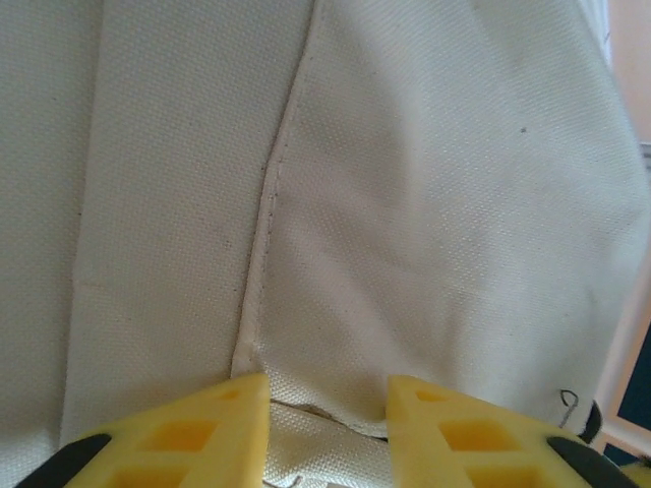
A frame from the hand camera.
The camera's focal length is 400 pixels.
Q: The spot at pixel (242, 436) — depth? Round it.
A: 7 centimeters
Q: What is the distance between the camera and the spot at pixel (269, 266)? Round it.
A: 9 centimeters
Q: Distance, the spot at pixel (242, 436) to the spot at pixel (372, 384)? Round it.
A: 4 centimeters
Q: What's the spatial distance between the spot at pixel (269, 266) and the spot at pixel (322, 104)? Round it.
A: 4 centimeters
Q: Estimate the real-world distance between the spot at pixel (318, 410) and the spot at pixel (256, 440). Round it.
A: 2 centimeters
